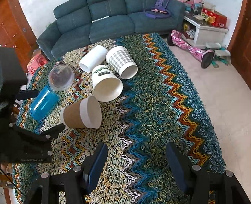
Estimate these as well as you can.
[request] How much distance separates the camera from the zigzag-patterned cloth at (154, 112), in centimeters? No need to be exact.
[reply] 27cm
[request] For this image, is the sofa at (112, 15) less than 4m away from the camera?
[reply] Yes
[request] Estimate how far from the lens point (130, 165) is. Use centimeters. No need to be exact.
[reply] 22cm
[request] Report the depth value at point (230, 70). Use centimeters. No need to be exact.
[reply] 112cm
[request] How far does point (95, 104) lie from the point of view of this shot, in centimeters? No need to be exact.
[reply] 26cm
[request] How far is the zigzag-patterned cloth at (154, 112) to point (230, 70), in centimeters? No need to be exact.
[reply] 167cm
